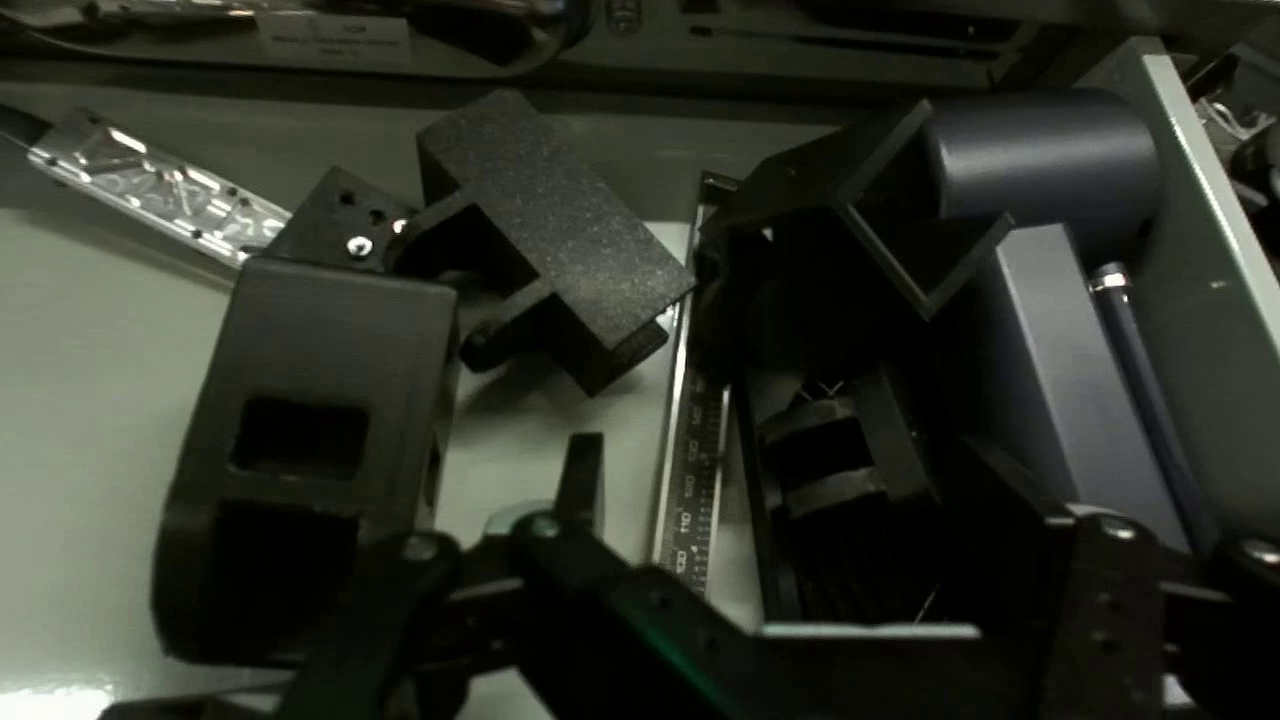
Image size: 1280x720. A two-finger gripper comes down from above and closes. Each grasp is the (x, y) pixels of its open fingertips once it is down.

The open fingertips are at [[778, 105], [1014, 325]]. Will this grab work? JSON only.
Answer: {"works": true}

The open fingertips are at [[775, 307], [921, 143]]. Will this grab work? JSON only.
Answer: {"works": true}

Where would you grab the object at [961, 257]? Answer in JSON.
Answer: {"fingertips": [[760, 138], [982, 331]]}

